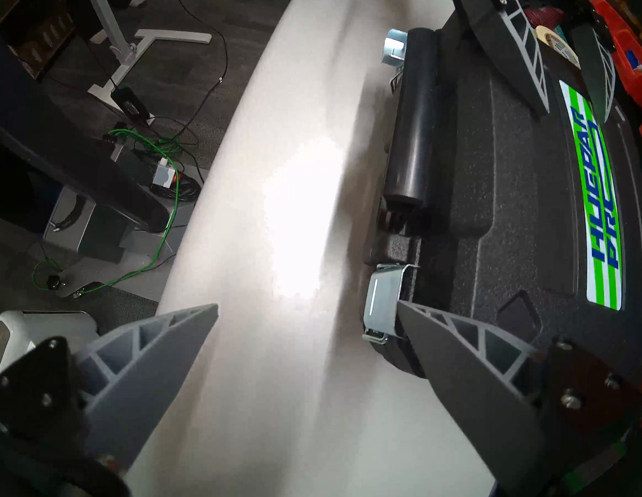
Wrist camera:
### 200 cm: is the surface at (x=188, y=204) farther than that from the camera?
no

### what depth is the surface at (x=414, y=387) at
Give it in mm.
203 mm

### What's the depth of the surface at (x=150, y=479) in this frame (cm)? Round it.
16 cm

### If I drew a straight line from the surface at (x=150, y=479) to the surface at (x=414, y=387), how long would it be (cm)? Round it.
21 cm

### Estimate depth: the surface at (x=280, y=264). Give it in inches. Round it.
8 in

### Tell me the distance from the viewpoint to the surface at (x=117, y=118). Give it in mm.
1061 mm

